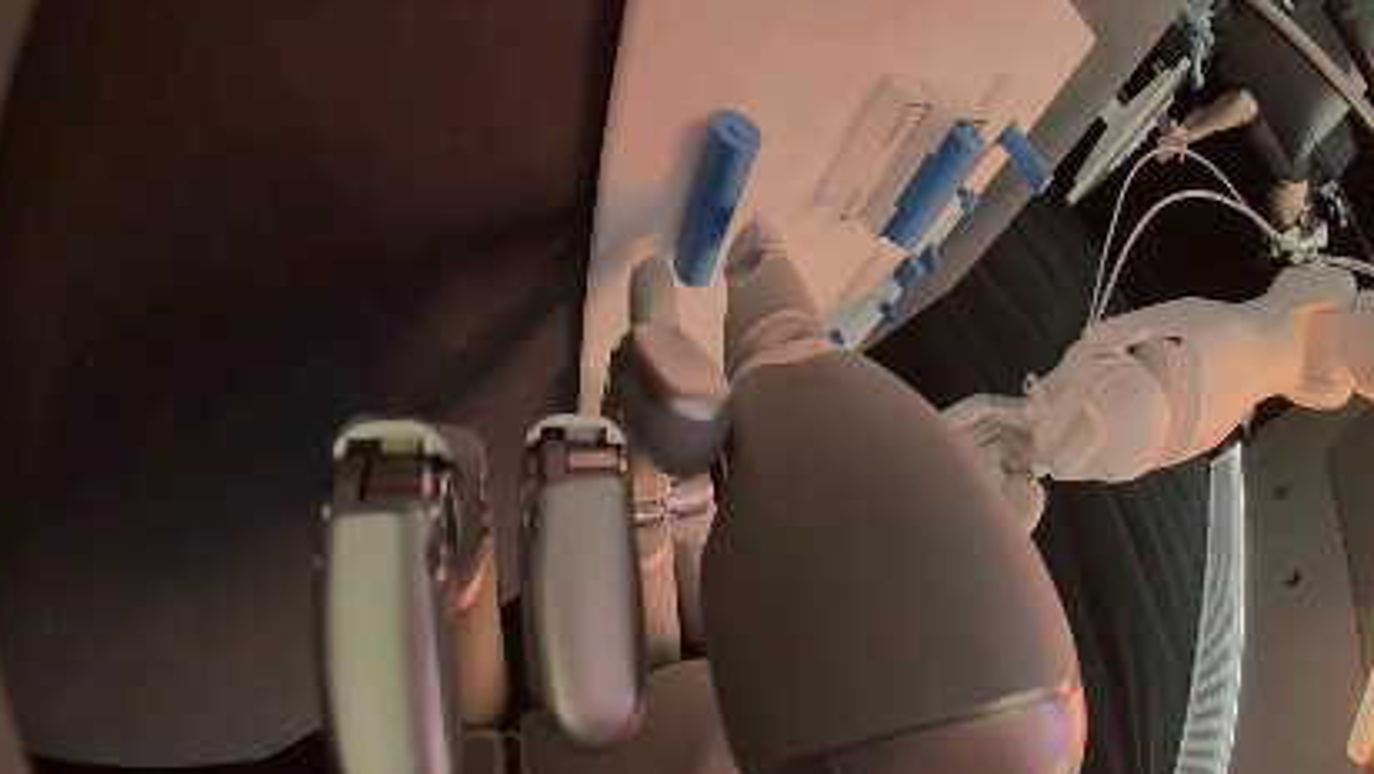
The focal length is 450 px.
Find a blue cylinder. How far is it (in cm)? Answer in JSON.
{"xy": [735, 141], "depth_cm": 11.0}
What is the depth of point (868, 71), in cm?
14.2
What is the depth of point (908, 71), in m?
0.156
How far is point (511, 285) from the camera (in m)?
0.116
